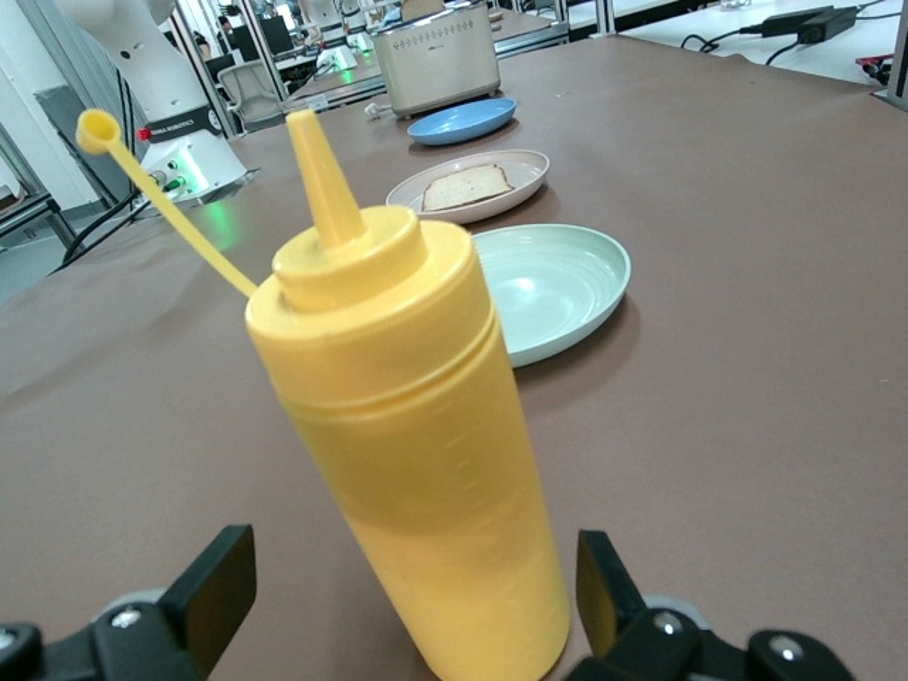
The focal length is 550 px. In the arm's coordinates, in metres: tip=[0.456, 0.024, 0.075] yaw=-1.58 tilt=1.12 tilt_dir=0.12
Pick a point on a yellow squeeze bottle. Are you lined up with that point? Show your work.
Yellow squeeze bottle: pixel (412, 426)
Where the gripper would land if it went straight down: (421, 542)
Error right in the image ≈ 0.014 m
Error up in the image ≈ -0.010 m (as if seen from straight overhead; perspective puts the point's pixel above the landing spot)
Image right, in the arm's axes = (cos(yaw), sin(yaw)) = (cos(-1.58), sin(-1.58)) = (-0.009, -1.000)
Image up, in the arm's axes = (-sin(yaw), cos(yaw)) = (1.000, -0.009)
Move = error right * image right + error up * image up = 0.014 * (-0.009, -1.000) + (-0.010) * (1.000, -0.009) = (-0.010, -0.014) m
Target = tip + move = (0.456, 0.024) + (-0.010, -0.014) = (0.446, 0.010) m
Distance to move = sqrt((-0.010)^2 + (-0.014)^2) = 0.017 m
Lined up (within 0.02 m)? 0.017 < 0.02, so yes
